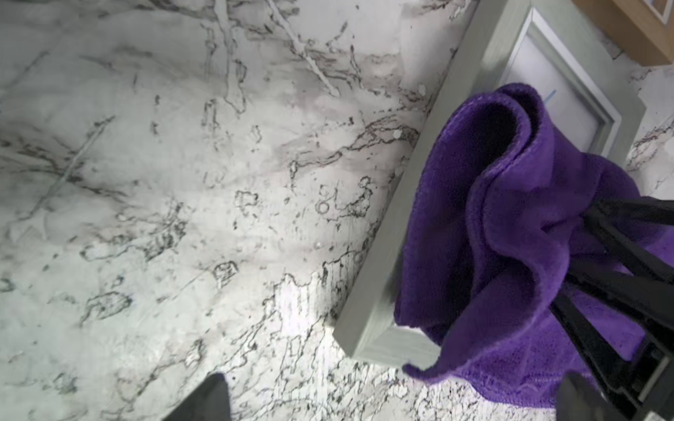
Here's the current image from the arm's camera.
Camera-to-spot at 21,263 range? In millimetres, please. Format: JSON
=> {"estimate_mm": 136}
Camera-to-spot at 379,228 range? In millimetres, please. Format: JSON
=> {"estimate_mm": 186}
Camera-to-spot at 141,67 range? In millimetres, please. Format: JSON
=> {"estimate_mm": 132}
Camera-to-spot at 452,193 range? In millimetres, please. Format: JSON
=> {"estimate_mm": 166}
